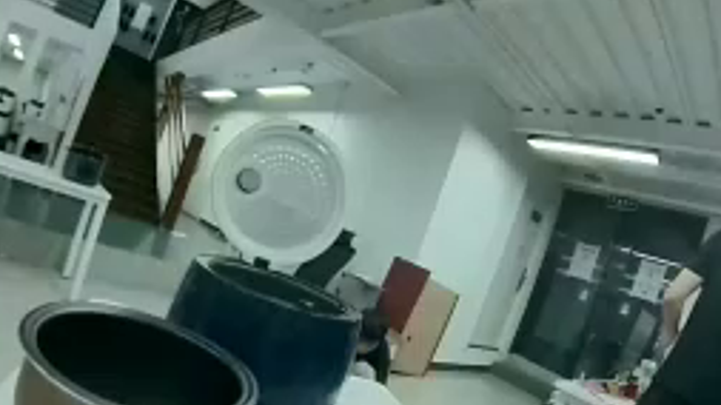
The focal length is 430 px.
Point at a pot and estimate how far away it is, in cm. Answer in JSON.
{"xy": [283, 326], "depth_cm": 52.9}
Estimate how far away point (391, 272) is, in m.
3.79
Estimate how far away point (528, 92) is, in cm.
362.4
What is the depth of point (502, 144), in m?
4.08
